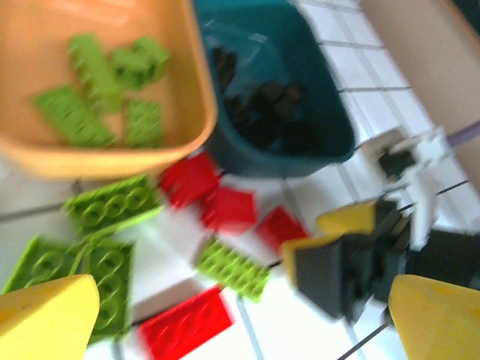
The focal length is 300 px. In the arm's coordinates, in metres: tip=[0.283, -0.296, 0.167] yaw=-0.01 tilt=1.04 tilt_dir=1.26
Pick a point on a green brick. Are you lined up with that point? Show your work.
Green brick: at (232, 269)
Going straight down, the gripper lands at: (151, 319)
Gap right in the picture ≈ 0.063 m
Gap up in the picture ≈ 0.041 m
Picture right, in the arm's axes = (cos(yaw), sin(yaw)) = (cos(-0.01), sin(-0.01)) = (1.000, -0.010)
Picture up, in the arm's axes = (-sin(yaw), cos(yaw)) = (0.010, 1.000)
Move = gap right × picture right + gap up × picture up = 0.063 × (1.000, -0.010) + 0.041 × (0.010, 1.000) = (0.063, 0.040) m
New position = tip + move = (0.283, -0.296) + (0.063, 0.040) = (0.346, -0.256) m
Distance to move = √(0.063² + 0.040²) = 0.075 m
Lined up (within 0.02 m)? 0.075 ≥ 0.02, so no
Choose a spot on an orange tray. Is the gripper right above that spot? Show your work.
Orange tray: at (37, 28)
Going straight down, the gripper lands at: (151, 319)
Gap right in the picture ≈ -0.138 m
Gap up in the picture ≈ 0.243 m
Picture right, in the arm's axes = (cos(yaw), sin(yaw)) = (cos(-0.01), sin(-0.01)) = (1.000, -0.010)
Picture up, in the arm's axes = (-sin(yaw), cos(yaw)) = (0.010, 1.000)
Move = gap right × picture right + gap up × picture up = -0.138 × (1.000, -0.010) + 0.243 × (0.010, 1.000) = (-0.136, 0.244) m
New position = tip + move = (0.283, -0.296) + (-0.136, 0.244) = (0.147, -0.052) m
Distance to move = √((-0.136)² + 0.244²) = 0.279 m
Lined up (within 0.02 m)? 0.279 ≥ 0.02, so no
